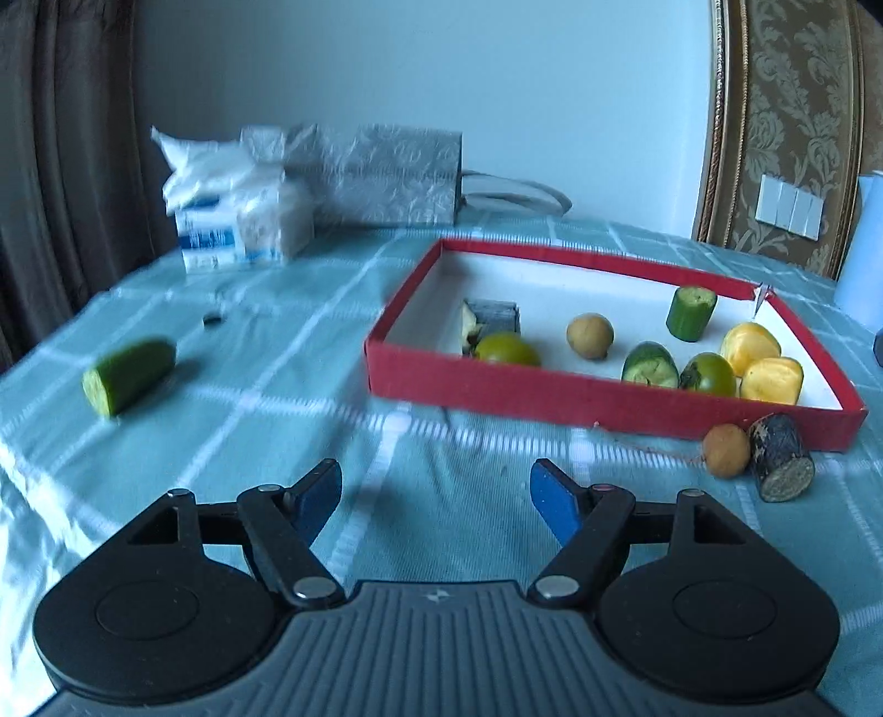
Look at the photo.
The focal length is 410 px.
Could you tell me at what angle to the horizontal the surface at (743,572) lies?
22°
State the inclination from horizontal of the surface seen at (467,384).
86°
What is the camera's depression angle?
34°
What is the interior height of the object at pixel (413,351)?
0.03 m
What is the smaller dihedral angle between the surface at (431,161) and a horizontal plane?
85°
